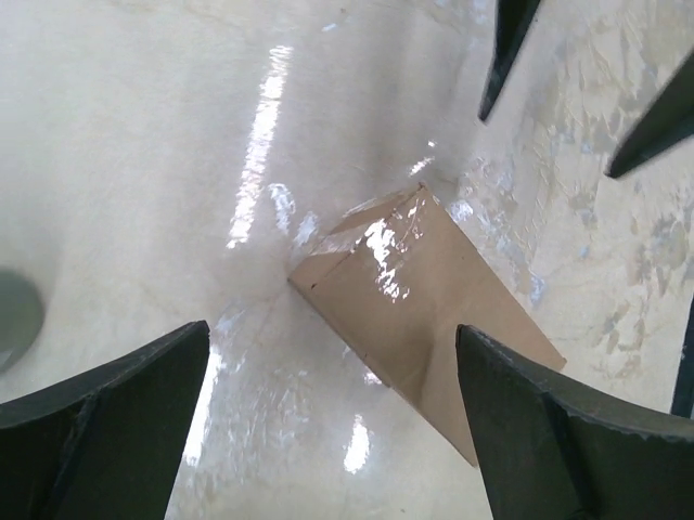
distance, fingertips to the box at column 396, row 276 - 3.3cm
